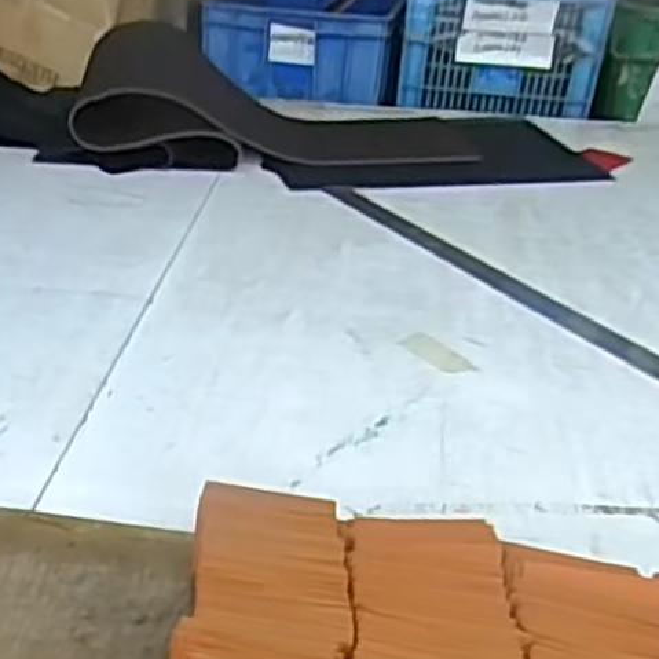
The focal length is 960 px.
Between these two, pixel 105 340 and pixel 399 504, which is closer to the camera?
pixel 399 504

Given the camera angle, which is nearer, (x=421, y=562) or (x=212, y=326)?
(x=421, y=562)

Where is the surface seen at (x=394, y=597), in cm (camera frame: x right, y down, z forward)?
(3.4, 14.0, 49.8)

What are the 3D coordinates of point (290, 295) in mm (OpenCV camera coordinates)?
(-41, -34, 1011)

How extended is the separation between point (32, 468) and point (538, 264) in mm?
649

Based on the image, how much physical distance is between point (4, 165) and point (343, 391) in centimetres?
68.9

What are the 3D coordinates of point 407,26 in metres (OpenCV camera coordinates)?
(0.146, -0.580, 1.984)

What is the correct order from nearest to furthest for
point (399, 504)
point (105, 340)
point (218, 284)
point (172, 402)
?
point (399, 504) → point (172, 402) → point (105, 340) → point (218, 284)

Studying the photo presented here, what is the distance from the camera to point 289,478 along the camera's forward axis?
721 millimetres

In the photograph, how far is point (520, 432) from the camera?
805mm

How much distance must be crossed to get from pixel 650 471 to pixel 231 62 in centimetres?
149.2

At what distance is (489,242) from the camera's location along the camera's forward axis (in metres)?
1.182

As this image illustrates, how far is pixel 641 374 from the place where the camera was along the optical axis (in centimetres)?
90.7

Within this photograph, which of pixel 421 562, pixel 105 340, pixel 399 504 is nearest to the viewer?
pixel 421 562

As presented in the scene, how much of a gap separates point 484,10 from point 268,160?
0.758 m

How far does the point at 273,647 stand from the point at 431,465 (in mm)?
323

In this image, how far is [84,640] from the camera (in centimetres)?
54.0

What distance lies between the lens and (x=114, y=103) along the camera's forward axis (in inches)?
51.60

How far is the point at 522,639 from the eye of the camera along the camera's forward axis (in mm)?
480

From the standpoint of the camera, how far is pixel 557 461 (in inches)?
30.43

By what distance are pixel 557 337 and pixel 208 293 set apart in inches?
13.68

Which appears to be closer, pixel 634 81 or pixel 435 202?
pixel 435 202

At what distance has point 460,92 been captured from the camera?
201.4 centimetres
